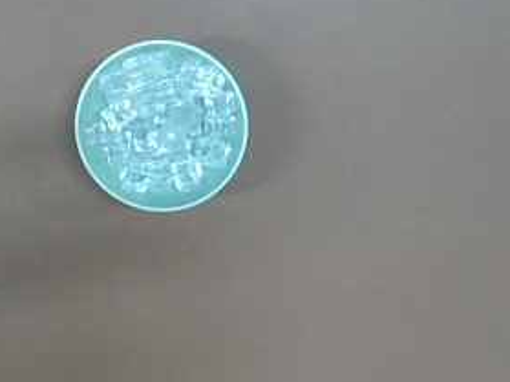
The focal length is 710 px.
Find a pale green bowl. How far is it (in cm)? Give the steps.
Location: (161, 198)
Edge pixels: (75, 126), (247, 126)
Span in the image = 247 - 75 = 172 px
Real span ≈ 13.5 cm
Distance from the camera = focal length · real span / span in the image = 710 · 13.5 / 172 = 55.7 cm
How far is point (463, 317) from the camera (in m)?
0.64
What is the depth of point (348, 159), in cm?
60.9
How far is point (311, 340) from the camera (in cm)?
64.2
